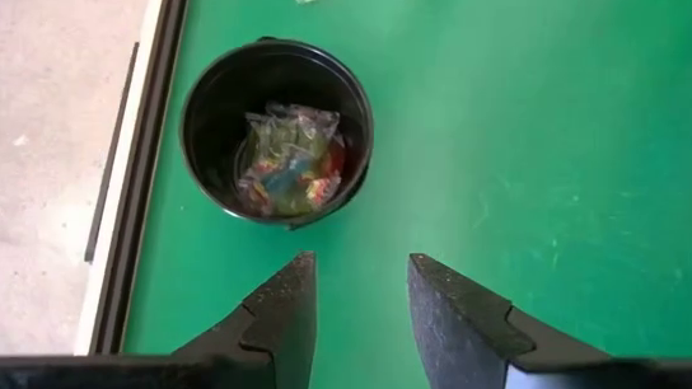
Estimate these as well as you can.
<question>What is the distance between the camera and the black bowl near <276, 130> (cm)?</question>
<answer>38.8 cm</answer>
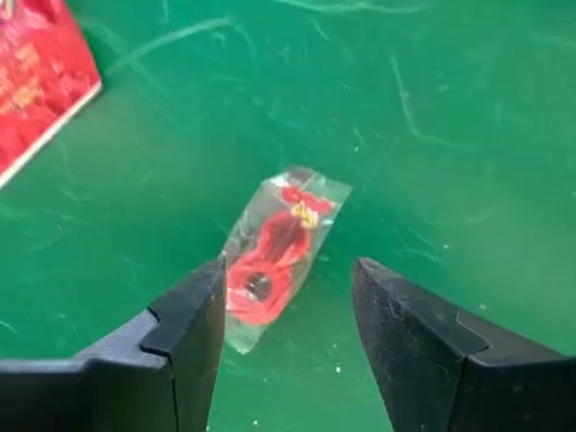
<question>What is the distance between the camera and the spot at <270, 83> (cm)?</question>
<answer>14.7 cm</answer>
